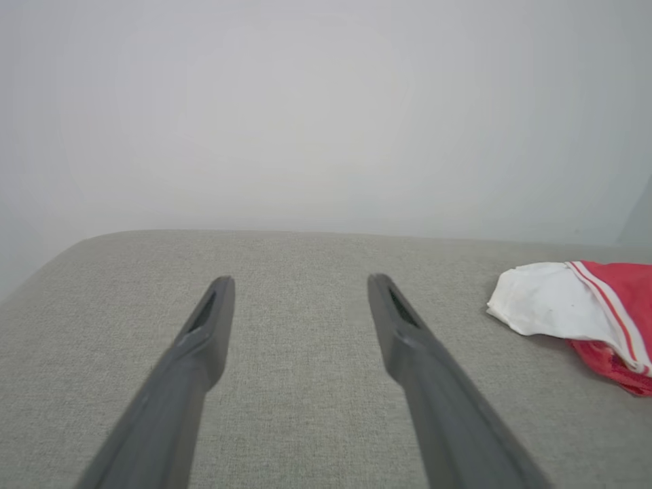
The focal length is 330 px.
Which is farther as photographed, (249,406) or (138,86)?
(138,86)

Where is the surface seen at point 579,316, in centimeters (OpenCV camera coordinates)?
(22.0, 6.3, 30.4)

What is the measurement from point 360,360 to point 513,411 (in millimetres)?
113

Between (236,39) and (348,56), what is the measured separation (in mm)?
174

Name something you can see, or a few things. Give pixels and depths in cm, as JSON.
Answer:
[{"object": "garment", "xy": [631, 319], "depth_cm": 29.9}]

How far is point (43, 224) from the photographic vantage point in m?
0.593

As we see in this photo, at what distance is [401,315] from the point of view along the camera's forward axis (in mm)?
90

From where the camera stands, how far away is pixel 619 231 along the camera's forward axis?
2.480 feet

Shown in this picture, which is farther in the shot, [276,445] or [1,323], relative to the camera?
[1,323]

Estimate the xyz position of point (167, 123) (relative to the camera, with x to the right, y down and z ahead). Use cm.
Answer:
(-26.4, -20.2, 53.6)

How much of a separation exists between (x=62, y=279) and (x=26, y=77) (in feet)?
1.216

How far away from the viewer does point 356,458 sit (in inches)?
8.39

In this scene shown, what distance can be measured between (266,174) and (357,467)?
485 mm

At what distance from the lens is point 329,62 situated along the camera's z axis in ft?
1.711

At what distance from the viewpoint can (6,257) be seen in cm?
61.4

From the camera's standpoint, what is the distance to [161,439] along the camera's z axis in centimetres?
6.0

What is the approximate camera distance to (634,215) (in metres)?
0.803

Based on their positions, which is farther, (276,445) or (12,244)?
(12,244)
